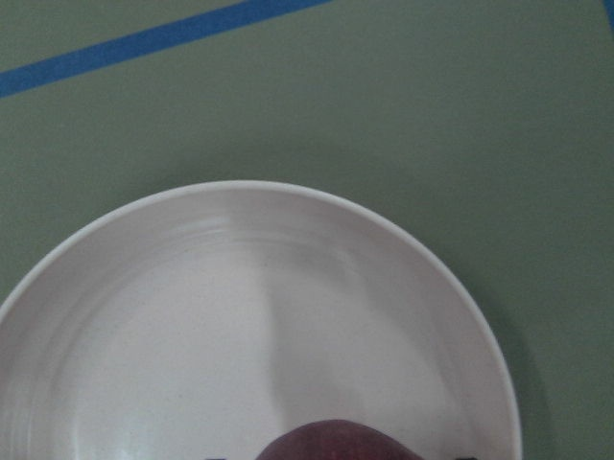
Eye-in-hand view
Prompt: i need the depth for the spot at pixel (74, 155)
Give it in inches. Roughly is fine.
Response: Somewhere near 7 in.

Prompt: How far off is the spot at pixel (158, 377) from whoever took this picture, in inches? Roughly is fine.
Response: The camera is 7 in from the spot at pixel (158, 377).

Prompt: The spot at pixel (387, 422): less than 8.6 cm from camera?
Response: no

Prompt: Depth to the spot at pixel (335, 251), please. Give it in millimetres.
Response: The camera is 176 mm from the spot at pixel (335, 251).

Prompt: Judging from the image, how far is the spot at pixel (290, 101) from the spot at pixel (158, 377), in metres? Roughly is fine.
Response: Looks like 0.13 m.

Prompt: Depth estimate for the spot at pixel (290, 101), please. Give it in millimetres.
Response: Looks like 188 mm.

